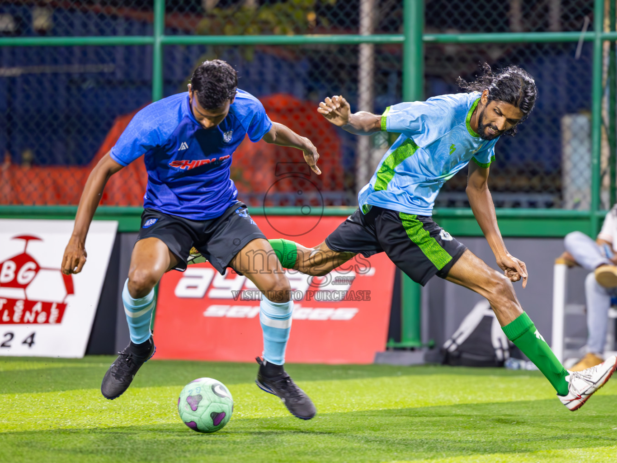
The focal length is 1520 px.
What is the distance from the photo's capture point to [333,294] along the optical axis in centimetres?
1389

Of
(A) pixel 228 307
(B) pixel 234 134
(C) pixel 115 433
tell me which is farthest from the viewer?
(A) pixel 228 307

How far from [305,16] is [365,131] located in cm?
1092

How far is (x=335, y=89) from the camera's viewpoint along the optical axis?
69.3 feet

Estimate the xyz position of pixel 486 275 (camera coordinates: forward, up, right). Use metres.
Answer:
(8.10, -0.23, 0.95)

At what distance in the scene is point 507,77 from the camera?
783 centimetres

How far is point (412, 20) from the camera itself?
47.0ft

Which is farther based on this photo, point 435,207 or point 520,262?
point 435,207

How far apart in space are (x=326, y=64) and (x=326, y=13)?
2.89 feet

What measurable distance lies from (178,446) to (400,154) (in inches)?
108

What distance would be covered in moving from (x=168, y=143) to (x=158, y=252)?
585 millimetres

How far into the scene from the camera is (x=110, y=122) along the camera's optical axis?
19.8 metres

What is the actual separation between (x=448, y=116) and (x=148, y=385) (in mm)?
3292

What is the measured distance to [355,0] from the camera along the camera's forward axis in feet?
71.3

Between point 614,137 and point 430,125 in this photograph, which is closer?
point 430,125

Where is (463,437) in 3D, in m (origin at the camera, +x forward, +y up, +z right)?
(7.28, -0.99, 0.74)

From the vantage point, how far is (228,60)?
18.2m

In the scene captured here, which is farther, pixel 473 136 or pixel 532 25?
pixel 532 25

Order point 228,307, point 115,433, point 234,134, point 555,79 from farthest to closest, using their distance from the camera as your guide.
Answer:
point 555,79 → point 228,307 → point 234,134 → point 115,433

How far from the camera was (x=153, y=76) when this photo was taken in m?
14.8

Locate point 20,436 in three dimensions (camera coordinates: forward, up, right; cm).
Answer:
(677, -92, -129)

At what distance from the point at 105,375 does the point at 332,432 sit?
1485mm

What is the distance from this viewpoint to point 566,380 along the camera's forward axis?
7952mm
